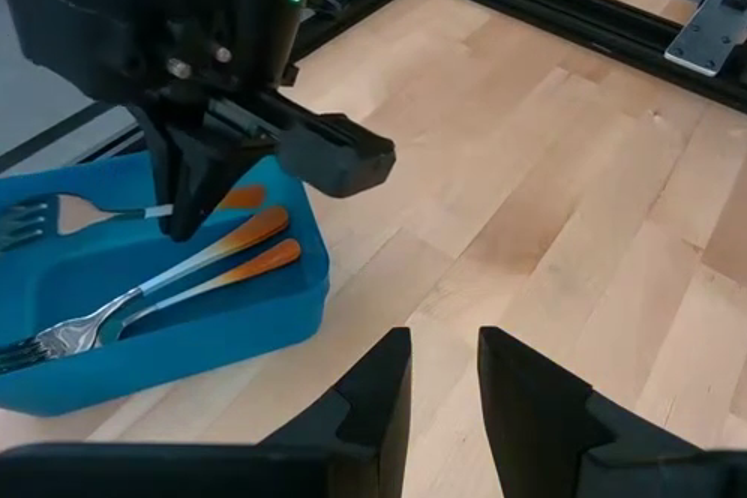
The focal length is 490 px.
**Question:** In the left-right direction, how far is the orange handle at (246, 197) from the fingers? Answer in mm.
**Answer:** 112 mm to the left

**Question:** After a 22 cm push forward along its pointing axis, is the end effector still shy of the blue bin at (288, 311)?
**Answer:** No

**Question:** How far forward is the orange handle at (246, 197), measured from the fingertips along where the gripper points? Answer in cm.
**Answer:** 22.2 cm

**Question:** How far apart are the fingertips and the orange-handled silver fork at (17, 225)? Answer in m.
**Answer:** 0.288 m

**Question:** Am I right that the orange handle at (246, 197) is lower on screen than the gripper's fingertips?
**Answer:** No

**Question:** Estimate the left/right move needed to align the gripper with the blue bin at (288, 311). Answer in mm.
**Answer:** 68 mm to the left

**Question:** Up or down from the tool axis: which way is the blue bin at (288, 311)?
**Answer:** Down

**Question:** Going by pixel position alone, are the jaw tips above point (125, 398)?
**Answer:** Yes

